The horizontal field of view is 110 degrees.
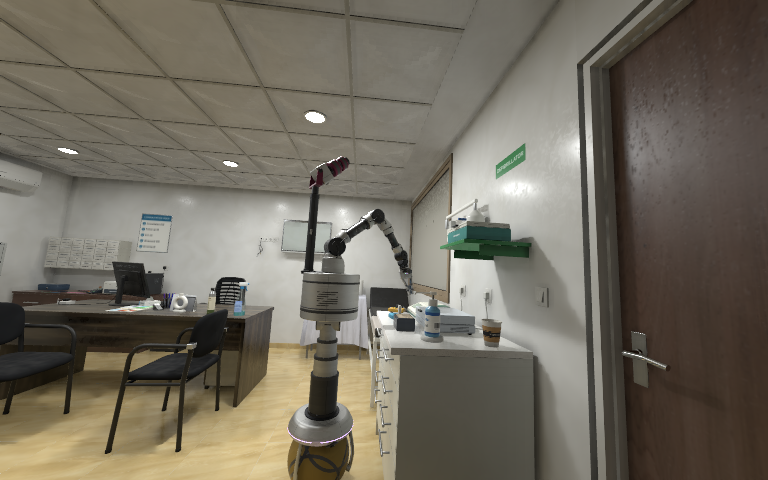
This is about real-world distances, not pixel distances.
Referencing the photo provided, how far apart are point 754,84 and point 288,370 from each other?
3767mm

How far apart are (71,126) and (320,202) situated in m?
2.680

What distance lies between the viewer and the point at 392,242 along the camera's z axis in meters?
1.875

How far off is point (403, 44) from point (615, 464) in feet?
6.314

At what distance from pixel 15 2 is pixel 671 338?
297.2 cm

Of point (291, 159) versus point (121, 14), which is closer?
point (121, 14)

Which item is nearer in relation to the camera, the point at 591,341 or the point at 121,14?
the point at 591,341

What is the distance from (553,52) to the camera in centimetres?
117.7

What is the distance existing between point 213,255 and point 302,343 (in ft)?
6.447

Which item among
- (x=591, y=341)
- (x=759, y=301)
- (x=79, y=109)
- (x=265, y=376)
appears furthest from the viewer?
(x=265, y=376)

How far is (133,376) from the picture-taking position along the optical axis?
1782mm

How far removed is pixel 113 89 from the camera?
1972 mm

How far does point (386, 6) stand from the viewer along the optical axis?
1.234m

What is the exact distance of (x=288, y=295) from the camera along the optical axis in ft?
13.658

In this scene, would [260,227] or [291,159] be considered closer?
[291,159]

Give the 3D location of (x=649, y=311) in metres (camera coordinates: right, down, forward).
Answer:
(0.770, 0.207, 0.784)

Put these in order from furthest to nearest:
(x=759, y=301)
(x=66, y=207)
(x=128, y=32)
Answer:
1. (x=66, y=207)
2. (x=128, y=32)
3. (x=759, y=301)

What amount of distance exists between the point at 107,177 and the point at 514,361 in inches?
225.91

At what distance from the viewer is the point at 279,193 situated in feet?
14.191

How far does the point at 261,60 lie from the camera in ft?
5.317

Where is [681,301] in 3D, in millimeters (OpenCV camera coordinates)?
(779, 161, 708)

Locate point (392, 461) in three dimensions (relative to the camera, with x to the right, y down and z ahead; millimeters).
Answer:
(36, 949, 1159)

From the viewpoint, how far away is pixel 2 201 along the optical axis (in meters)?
3.314
